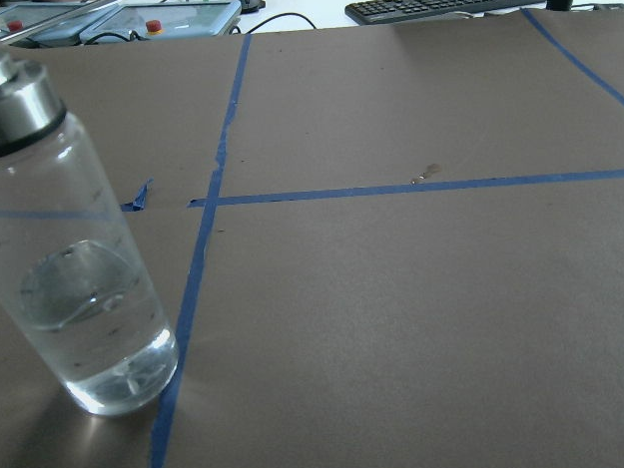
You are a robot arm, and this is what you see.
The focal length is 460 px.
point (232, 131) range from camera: 462 millimeters
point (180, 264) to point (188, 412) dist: 112 millimeters
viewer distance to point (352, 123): 461 millimeters
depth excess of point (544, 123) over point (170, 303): 145 millimeters
